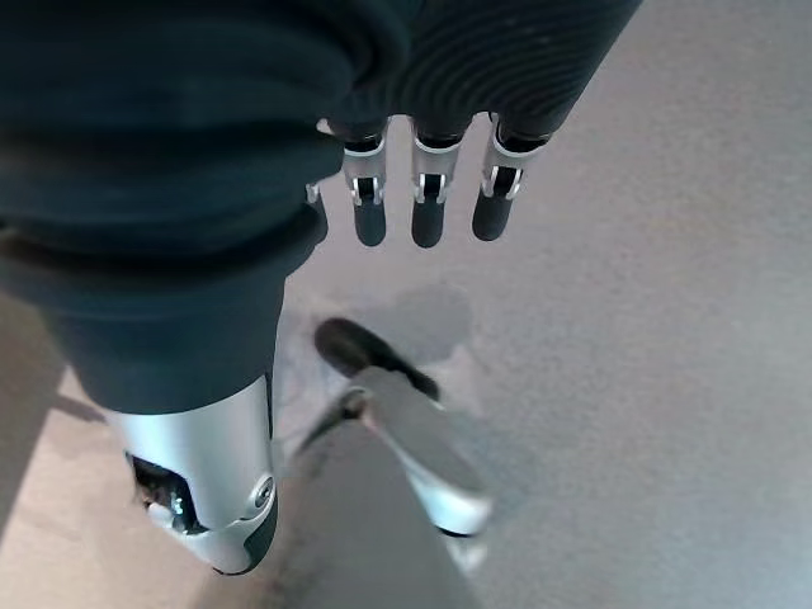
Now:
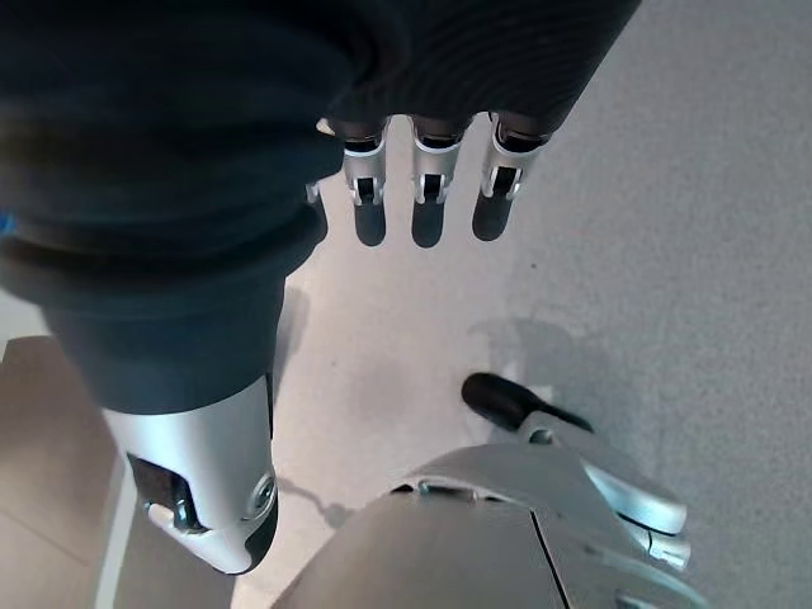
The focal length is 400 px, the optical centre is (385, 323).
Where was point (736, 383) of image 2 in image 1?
[575, 363]
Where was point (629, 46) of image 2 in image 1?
out of view
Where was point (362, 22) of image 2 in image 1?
on the gripper
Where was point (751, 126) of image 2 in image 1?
[655, 108]
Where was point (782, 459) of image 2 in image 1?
[598, 440]
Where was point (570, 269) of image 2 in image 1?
[452, 220]
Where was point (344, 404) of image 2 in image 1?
hidden
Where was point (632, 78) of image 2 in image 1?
hidden
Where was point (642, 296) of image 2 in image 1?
[514, 263]
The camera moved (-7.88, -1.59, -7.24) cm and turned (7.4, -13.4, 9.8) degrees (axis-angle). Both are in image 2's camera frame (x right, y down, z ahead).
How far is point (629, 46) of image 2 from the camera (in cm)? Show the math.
In image 1: out of view, so can't triangulate
Estimated depth ~ 63.6 cm
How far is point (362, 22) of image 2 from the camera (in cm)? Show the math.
In image 1: it moves with the camera, so can't triangulate
Estimated depth ~ 6.3 cm
